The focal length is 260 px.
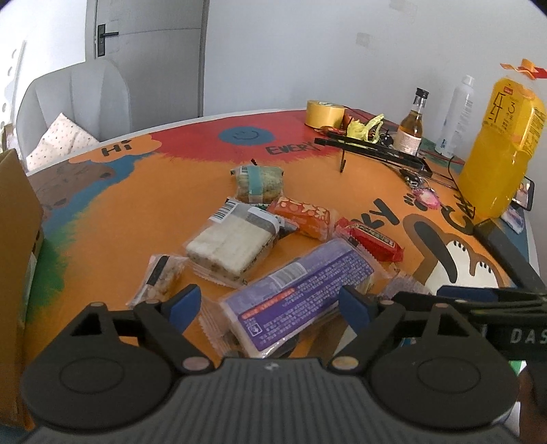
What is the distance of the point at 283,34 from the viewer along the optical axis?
93.6 centimetres

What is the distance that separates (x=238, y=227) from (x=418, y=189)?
0.954 feet

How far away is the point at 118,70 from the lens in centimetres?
67.5

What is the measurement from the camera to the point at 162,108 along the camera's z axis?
64.11 inches

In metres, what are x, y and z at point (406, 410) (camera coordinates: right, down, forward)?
(0.029, 0.039, 0.039)

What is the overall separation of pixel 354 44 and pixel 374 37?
9.1 cm

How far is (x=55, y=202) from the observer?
0.761ft

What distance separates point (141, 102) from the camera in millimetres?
1492

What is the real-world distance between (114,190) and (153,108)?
1.70 metres

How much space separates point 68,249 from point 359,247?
0.27m

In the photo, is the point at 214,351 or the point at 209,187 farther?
the point at 209,187

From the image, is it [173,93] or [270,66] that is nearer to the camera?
[270,66]

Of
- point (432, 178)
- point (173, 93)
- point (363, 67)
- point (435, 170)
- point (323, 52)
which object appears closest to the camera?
point (432, 178)

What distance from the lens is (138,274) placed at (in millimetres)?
180

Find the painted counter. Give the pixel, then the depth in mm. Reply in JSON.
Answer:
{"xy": [171, 191], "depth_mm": 268}

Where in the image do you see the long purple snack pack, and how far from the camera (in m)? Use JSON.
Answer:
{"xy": [297, 294], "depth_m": 0.152}

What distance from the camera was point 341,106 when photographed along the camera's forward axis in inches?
18.53

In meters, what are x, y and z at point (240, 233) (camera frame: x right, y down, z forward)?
(-0.024, 0.004, 0.193)

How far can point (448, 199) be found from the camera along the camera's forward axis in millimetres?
342
